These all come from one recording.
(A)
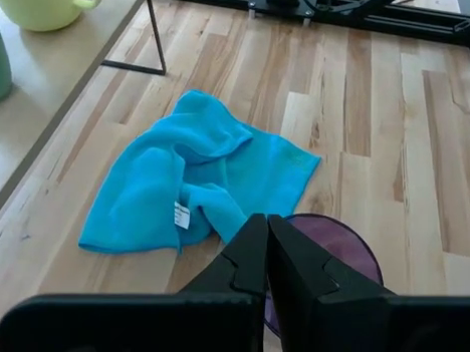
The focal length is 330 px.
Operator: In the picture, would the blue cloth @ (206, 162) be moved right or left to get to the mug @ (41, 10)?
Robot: left
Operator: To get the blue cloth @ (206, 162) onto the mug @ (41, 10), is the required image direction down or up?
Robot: up
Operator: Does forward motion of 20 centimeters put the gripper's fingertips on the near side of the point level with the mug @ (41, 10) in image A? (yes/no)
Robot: yes
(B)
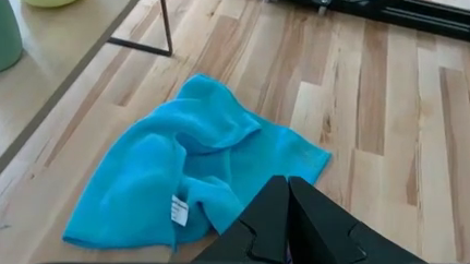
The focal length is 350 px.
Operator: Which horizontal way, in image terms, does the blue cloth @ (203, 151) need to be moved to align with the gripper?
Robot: right
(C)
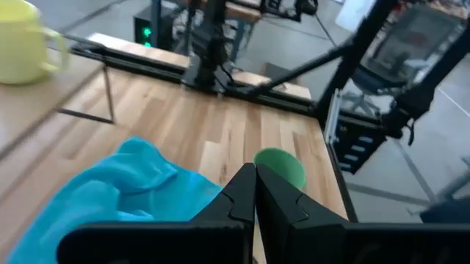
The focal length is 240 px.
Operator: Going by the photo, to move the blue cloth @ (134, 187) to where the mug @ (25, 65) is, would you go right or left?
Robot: left
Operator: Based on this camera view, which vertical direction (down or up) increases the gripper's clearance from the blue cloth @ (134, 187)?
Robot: up
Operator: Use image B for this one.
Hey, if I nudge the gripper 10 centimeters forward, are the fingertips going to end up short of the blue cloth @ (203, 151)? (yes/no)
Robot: yes
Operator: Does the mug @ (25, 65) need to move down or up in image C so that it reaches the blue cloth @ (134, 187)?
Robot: down
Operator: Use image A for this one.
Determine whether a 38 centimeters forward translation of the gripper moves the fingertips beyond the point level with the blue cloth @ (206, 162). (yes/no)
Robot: yes
